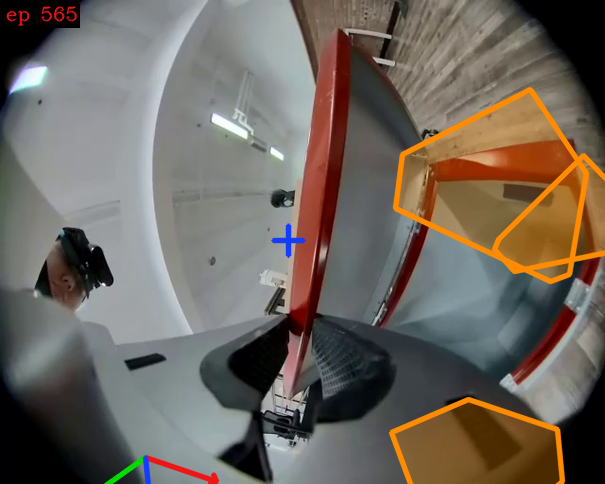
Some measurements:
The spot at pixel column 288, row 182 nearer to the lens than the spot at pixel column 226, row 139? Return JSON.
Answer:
{"result": false}
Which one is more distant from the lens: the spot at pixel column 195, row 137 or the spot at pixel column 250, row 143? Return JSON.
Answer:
{"result": "spot at pixel column 250, row 143"}
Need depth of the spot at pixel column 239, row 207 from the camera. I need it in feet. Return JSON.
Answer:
{"result_ft": 13.3}
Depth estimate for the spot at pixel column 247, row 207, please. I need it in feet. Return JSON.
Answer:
{"result_ft": 14.5}
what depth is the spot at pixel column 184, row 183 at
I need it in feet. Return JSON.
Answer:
{"result_ft": 7.3}
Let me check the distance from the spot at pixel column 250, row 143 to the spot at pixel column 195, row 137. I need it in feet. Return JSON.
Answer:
{"result_ft": 4.5}
